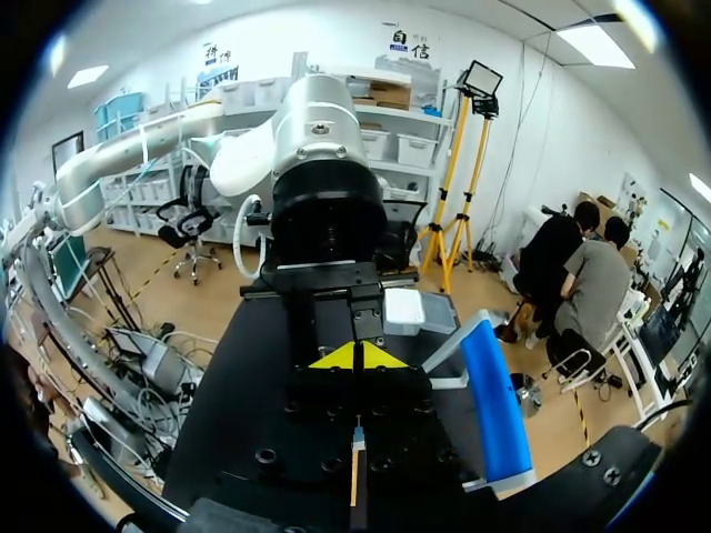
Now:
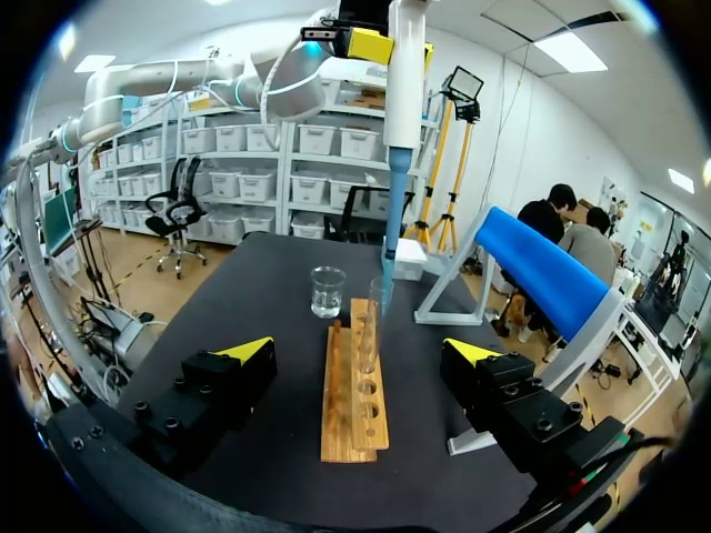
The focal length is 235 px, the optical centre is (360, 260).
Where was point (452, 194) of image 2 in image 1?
[468, 194]
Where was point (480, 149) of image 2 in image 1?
[498, 144]
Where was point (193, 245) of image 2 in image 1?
[208, 247]
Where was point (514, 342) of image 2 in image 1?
[521, 349]
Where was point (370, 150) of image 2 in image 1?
[381, 151]
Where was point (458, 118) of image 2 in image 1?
[475, 112]
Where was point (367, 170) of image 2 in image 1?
[378, 171]
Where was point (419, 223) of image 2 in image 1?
[433, 226]
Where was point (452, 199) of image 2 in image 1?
[468, 199]
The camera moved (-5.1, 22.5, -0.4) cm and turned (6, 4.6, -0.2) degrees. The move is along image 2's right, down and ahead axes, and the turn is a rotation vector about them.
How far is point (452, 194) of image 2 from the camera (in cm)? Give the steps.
Same point in image 1: (468, 194)
Lens distortion: too large to triangulate
Depth by eye: about 186.7 cm
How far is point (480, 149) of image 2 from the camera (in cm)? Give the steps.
Same point in image 1: (498, 144)
Lens distortion: too large to triangulate
Depth by eye: about 206.1 cm
